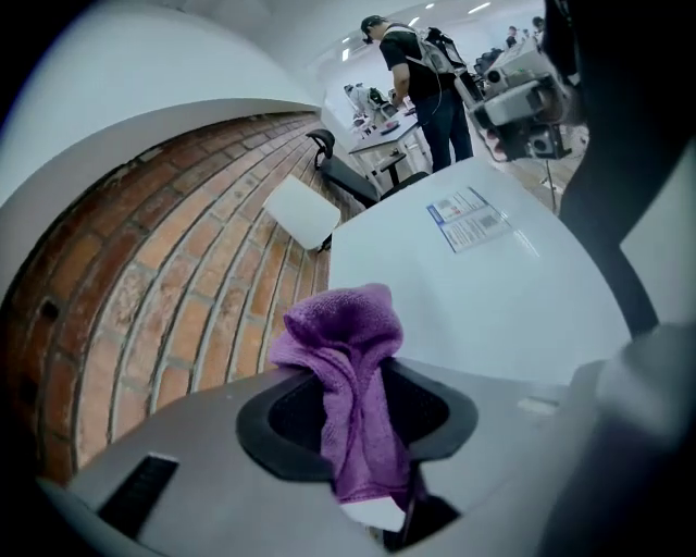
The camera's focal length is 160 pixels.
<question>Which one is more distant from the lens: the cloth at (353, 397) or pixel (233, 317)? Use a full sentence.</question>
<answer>Looking at the cloth at (353, 397) and pixel (233, 317), the one further back is pixel (233, 317).</answer>
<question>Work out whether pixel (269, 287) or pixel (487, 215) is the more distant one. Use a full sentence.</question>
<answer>Of pixel (269, 287) and pixel (487, 215), the one sitting further away is pixel (269, 287).</answer>
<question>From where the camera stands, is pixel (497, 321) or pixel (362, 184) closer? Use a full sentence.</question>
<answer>From the camera's viewpoint, the closer of pixel (497, 321) and pixel (362, 184) is pixel (497, 321).</answer>
